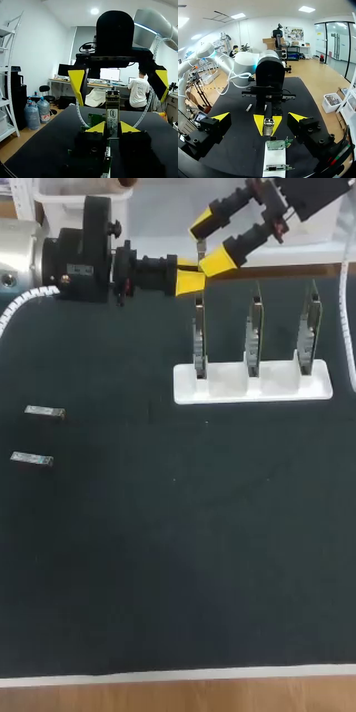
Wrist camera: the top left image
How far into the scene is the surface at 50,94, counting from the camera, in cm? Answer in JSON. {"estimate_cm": 277.7}
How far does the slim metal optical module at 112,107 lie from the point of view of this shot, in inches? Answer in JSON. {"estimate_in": 4.2}
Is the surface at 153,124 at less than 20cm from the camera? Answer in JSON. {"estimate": false}
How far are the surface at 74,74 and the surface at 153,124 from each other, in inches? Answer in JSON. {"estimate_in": 22.3}
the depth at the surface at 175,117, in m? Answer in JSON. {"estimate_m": 1.317}
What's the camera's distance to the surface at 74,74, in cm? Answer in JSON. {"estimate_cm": 11.9}
